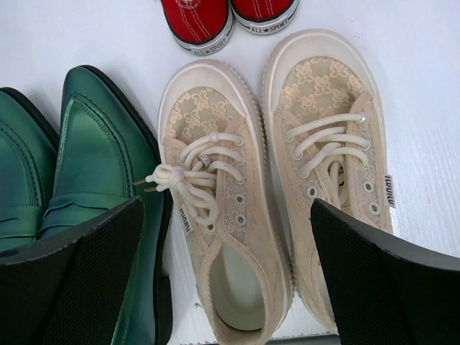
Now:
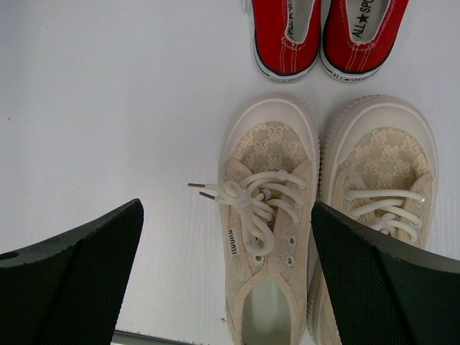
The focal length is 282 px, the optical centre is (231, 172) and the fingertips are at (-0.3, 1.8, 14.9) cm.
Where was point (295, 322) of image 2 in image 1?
[265, 283]
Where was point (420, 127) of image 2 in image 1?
[341, 48]
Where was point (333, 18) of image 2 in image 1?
out of view
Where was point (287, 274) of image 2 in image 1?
[241, 234]
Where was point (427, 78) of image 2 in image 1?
[346, 6]
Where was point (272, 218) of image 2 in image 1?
[215, 183]
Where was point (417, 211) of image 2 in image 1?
[362, 133]
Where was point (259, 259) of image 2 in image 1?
[211, 227]
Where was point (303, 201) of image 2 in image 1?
[244, 157]
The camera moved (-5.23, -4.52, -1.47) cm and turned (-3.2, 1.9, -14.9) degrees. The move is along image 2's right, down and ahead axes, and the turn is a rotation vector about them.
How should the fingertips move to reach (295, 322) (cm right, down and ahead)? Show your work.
Same point in image 1: (265, 283)
Lens distortion: small
Corrected for the turn = (265, 283) rotated by (3.2, -1.9, 14.9) degrees = (228, 269)
Shift in x = 228 - 295 = -67 px
Pixels from centre = 228 - 231 = -3 px
Depth = (focal length * move right - pixels from centre * move ahead) / shift = (282 * (-5.23) - (-3) * (-1.47)) / (-67) = (-1474.86 - 4.41) / (-67) = -1479.27 / (-67) = 22.1 cm
Right of the camera ~ 5.1 cm
Down from the camera ~ 11.9 cm
From the fingertips = (right, down, depth) - fingertips = (5.1, 11.9, 22.1) - (-0.3, 1.8, 14.9) = (5.4, 10.1, 7.2) cm
Between the fingers? no
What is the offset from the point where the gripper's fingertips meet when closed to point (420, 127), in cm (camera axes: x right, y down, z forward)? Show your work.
Same point in image 1: (341, 48)
Lens distortion: small
Corrected for the turn = (341, 48) rotated by (3.2, -1.9, 14.9) degrees = (363, 63)
Shift in y = 63 - 127 = -64 px
Pixels from centre = 63 - 172 = -109 px
Depth = (focal length * move down - pixels from centre * move ahead) / shift = (282 * (-4.52) - (-109) * (-1.47)) / (-64) = (-1274.64 - 160.23) / (-64) = -1434.87 / (-64) = 22.4 cm
Right of the camera ~ 15.2 cm
Down from the camera ~ -3.6 cm
From the fingertips = (right, down, depth) - fingertips = (15.2, -3.6, 22.4) - (-0.3, 1.8, 14.9) = (15.5, -5.4, 7.5) cm
Between the fingers? no
